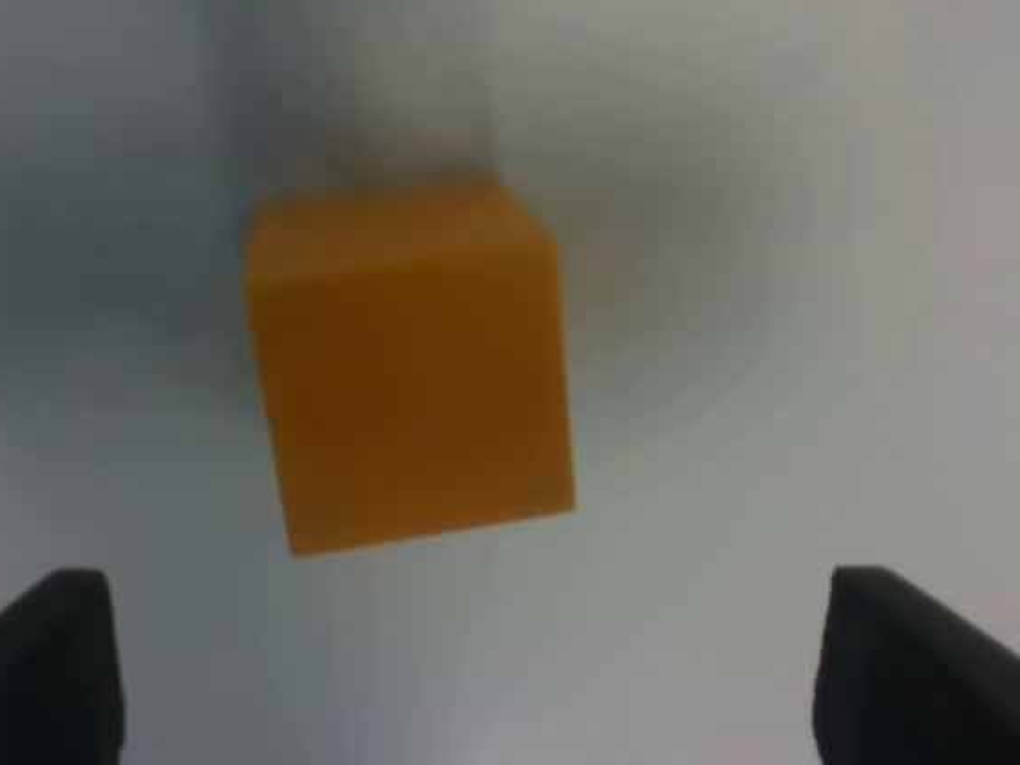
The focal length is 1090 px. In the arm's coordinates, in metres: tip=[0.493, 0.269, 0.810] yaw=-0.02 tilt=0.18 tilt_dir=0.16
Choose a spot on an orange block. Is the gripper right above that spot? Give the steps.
Orange block: pixel (407, 317)
Spot straight below the gripper: (446, 510)
Offset right in the picture: about -0.005 m
Offset up in the picture: about 0.027 m
Picture right, in the arm's axes = (cos(yaw), sin(yaw)) = (cos(-0.02), sin(-0.02)) = (1.000, -0.020)
Picture up, in the arm's axes = (-sin(yaw), cos(yaw)) = (0.020, 1.000)
Move = offset right * picture right + offset up * picture up = -0.005 * (1.000, -0.020) + 0.027 * (0.020, 1.000) = (-0.004, 0.027) m
Target = tip + move = (0.493, 0.269) + (-0.004, 0.027) = (0.489, 0.296) m
Length of the move = sqrt((-0.004)^2 + 0.027^2) = 0.027 m
Lined up (within 0.02 m)? 0.027 >= 0.02, so no
